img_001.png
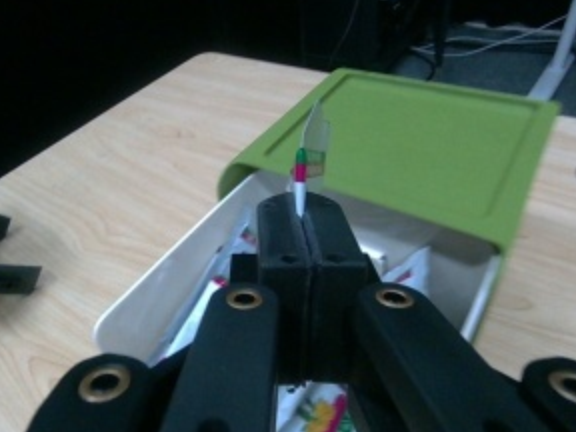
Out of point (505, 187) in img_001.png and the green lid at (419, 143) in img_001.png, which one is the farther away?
the green lid at (419, 143) in img_001.png
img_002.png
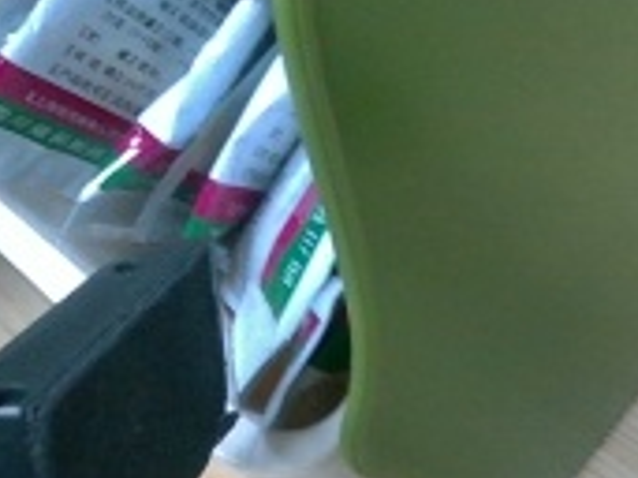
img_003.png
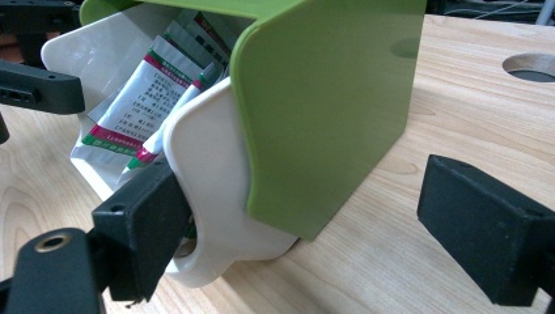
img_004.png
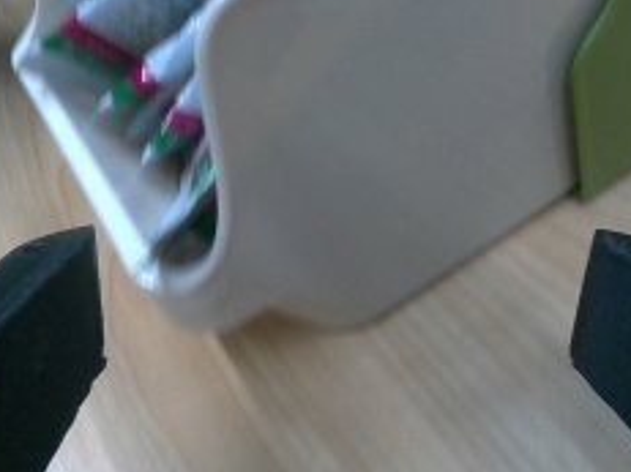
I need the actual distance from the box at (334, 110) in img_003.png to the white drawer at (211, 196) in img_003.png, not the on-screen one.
approximately 6.8 cm
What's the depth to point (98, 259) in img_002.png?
approximately 14.4 cm
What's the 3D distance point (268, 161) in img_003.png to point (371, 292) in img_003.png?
approximately 9.3 cm
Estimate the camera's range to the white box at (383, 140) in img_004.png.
approximately 12.3 cm
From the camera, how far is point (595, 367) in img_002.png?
approximately 13.7 cm
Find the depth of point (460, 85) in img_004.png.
approximately 12.7 cm
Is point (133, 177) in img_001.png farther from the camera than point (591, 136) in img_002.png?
yes
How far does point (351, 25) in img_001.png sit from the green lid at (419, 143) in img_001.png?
approximately 143.8 cm
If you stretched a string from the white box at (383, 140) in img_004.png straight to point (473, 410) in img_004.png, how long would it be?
approximately 7.7 cm
